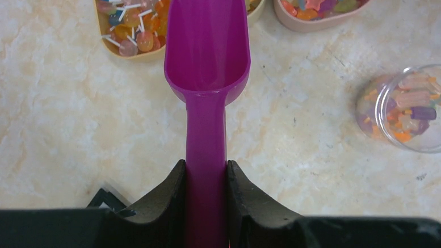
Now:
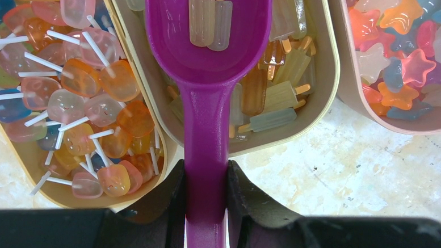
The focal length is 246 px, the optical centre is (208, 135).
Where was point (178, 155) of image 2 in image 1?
hidden
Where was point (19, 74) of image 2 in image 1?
out of view
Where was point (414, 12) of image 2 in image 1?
out of view
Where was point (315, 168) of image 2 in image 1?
[264, 66]
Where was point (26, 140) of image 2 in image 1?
[105, 11]
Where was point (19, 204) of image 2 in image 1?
[78, 75]
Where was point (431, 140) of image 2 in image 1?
[333, 54]
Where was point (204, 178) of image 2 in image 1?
moved
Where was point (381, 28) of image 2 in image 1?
out of view
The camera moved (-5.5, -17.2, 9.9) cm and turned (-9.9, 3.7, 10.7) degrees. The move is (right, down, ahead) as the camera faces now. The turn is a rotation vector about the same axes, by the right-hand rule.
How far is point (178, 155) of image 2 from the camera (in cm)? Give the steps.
Same point in image 1: hidden, so can't triangulate
Depth ≈ 19.5 cm
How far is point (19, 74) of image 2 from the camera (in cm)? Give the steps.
Same point in image 1: out of view, so can't triangulate
Depth ≈ 14.6 cm
